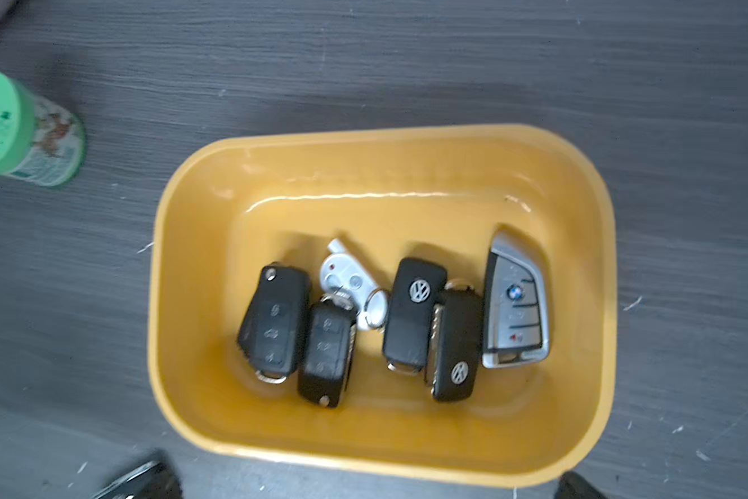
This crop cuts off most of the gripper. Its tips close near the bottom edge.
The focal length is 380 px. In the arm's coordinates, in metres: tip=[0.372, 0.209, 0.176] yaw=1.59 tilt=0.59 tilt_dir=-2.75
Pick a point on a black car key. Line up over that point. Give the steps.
Black car key: pixel (332, 325)
Spot straight below the gripper: (433, 384)
Gap right in the picture ≈ -0.062 m
Gap up in the picture ≈ 0.031 m
Picture right, in the arm's axes = (cos(yaw), sin(yaw)) = (cos(1.59), sin(1.59)) = (-0.019, 1.000)
Picture up, in the arm's axes = (-sin(yaw), cos(yaw)) = (-1.000, -0.019)
Move = gap right · picture right + gap up · picture up = -0.062 · (-0.019, 1.000) + 0.031 · (-1.000, -0.019) = (-0.030, -0.063) m
New position = tip + move = (0.372, 0.209) + (-0.030, -0.063) = (0.342, 0.146) m
Length of the move = √((-0.030)² + (-0.063)²) = 0.070 m
Lined up to begin with (within 0.02 m)? 0.070 ≥ 0.02, so no
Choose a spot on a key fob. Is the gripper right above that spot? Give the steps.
Key fob: pixel (422, 276)
Spot straight below the gripper: (433, 384)
Gap right in the picture ≈ -0.007 m
Gap up in the picture ≈ 0.060 m
Picture right, in the arm's axes = (cos(yaw), sin(yaw)) = (cos(1.59), sin(1.59)) = (-0.019, 1.000)
Picture up, in the arm's axes = (-sin(yaw), cos(yaw)) = (-1.000, -0.019)
Move = gap right · picture right + gap up · picture up = -0.007 · (-0.019, 1.000) + 0.060 · (-1.000, -0.019) = (-0.060, -0.008) m
New position = tip + move = (0.372, 0.209) + (-0.060, -0.008) = (0.312, 0.201) m
Length of the move = √((-0.060)² + (-0.008)²) = 0.061 m
Lined up (within 0.02 m)? 0.061 ≥ 0.02, so no
